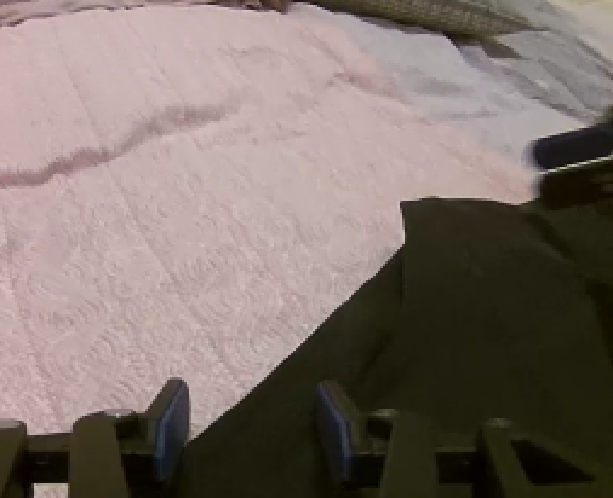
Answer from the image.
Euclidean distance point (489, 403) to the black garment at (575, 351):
58 mm.
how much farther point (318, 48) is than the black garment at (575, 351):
307 mm.
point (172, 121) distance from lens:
335 mm.
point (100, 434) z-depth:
88 mm.
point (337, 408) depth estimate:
118 mm.
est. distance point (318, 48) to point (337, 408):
454 mm.
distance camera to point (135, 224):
252 mm.
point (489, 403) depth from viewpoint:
168 mm.
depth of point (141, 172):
286 mm.
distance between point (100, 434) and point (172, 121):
279 mm.
